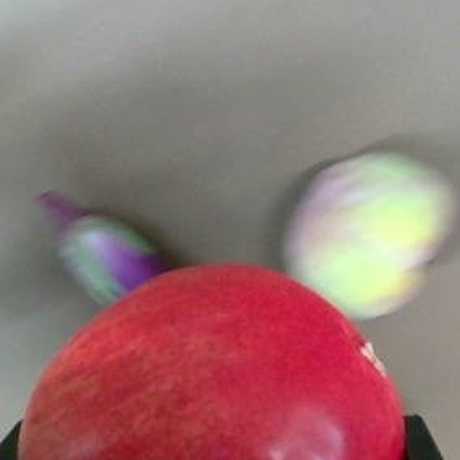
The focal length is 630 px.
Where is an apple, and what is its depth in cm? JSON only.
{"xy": [211, 442], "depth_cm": 10.7}
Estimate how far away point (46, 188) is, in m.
0.380
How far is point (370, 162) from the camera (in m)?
0.310
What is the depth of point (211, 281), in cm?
12.9
